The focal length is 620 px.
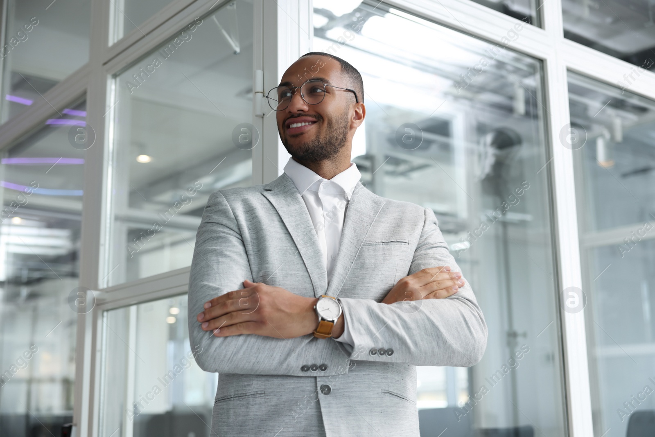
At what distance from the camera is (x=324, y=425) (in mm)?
1233

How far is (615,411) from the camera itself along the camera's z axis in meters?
3.09

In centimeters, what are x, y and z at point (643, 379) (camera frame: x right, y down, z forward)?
(173, 88, 339)

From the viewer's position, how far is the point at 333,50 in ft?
6.82

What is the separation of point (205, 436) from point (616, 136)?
11.6ft

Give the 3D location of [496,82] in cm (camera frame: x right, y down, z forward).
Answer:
(83, -67, 306)

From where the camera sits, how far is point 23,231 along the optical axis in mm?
3611

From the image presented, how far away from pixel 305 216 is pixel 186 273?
2.76 feet

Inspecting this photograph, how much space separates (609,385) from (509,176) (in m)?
1.39

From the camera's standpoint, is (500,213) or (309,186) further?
(500,213)

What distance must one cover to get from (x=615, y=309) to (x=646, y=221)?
1.82 ft

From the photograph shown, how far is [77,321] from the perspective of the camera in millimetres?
2881

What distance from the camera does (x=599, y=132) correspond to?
3.50m

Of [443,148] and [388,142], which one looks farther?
[443,148]

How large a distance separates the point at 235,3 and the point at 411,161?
7.50ft

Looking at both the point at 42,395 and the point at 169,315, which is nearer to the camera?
the point at 169,315

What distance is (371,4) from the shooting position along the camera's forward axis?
2234 millimetres

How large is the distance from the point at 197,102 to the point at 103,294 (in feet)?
3.10

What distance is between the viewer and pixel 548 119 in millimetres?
2605

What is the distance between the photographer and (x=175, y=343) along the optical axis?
2646mm

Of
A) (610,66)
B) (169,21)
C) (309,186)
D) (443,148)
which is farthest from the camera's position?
(443,148)

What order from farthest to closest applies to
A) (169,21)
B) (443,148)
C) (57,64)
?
(443,148), (57,64), (169,21)

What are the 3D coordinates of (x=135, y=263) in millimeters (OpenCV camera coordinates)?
(-778, 183, 2525)
